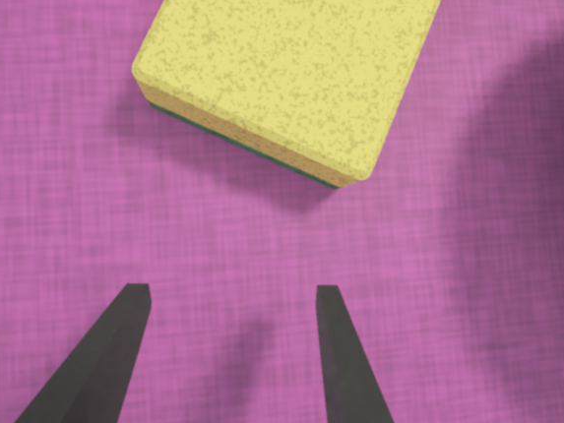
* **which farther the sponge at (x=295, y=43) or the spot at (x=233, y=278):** The spot at (x=233, y=278).
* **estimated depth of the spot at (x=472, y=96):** 14.4 cm.
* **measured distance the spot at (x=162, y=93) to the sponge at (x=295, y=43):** 3.9 cm.
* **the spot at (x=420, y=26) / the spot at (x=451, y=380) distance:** 11.5 cm.
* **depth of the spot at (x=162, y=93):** 10.4 cm.
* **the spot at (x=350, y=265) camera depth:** 13.3 cm.
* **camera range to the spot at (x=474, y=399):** 13.8 cm.
